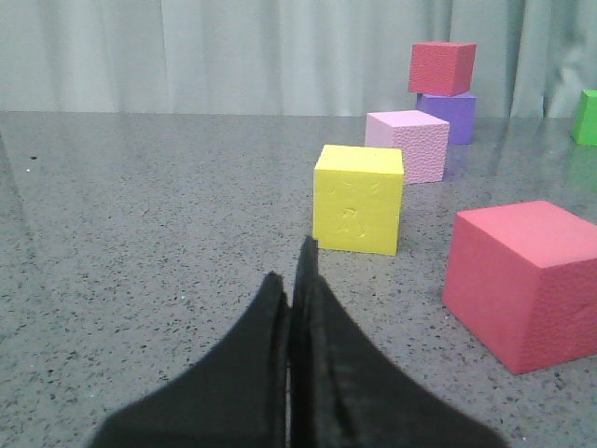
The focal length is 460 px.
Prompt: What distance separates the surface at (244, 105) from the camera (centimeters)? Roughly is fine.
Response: Roughly 75 cm.

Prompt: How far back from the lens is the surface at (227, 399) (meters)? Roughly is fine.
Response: Looks like 0.06 m.

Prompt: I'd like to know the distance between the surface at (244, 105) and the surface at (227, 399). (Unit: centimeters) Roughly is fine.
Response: About 71 cm, straight-line.

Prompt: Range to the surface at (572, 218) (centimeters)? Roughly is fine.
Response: It's 24 cm away.

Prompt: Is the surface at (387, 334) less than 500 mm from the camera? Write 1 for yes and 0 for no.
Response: 1

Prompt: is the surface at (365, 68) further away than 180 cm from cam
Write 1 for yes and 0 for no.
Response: 0

